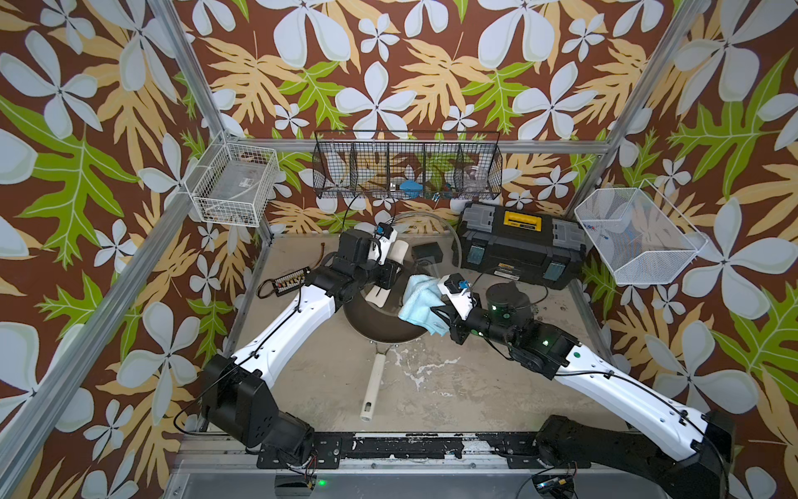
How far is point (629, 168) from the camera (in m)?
0.891
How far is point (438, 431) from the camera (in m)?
0.789
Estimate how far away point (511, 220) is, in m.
1.039
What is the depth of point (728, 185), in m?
0.610
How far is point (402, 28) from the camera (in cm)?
72.9
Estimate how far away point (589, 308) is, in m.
1.082
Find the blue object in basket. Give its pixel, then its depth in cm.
(412, 188), 96.6 cm
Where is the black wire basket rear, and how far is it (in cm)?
(427, 165), 99.6 cm
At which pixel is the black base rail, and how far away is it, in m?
(472, 450), 0.765 m
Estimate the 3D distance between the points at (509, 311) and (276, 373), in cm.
39.2
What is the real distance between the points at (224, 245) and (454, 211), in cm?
81.1
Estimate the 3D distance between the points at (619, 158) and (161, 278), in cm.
130.4
